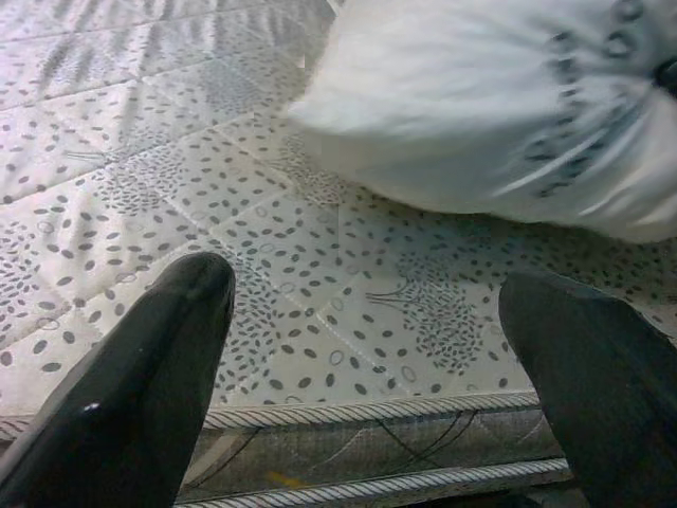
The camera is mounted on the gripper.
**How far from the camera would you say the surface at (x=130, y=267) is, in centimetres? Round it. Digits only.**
28

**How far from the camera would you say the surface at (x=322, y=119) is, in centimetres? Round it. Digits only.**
27

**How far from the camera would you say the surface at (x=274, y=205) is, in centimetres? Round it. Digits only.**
35

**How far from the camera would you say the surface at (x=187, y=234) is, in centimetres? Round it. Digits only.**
31

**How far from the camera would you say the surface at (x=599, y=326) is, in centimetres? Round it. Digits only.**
7

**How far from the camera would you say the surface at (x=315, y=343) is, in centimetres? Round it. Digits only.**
28

